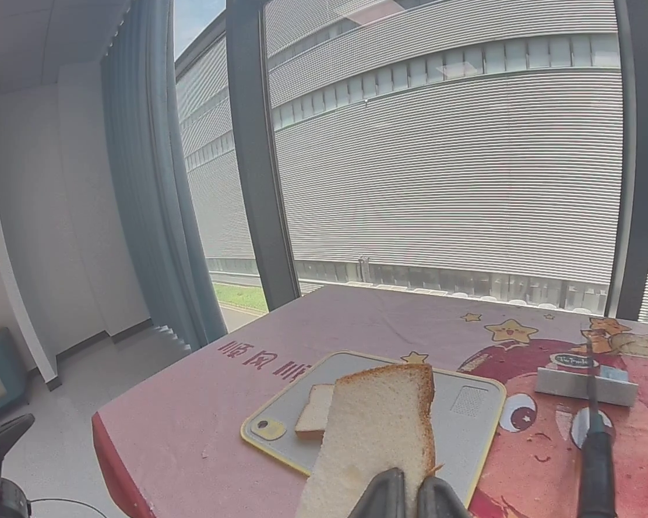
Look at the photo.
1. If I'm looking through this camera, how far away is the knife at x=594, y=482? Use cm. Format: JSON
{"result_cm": 10.0}
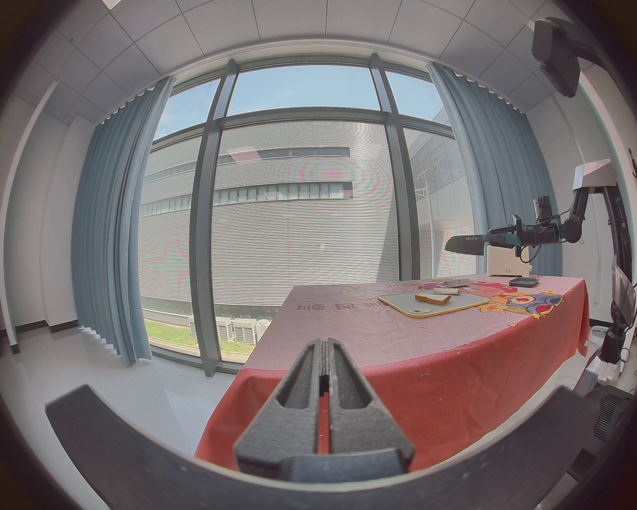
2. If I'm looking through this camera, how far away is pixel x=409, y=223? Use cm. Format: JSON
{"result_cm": 105.5}
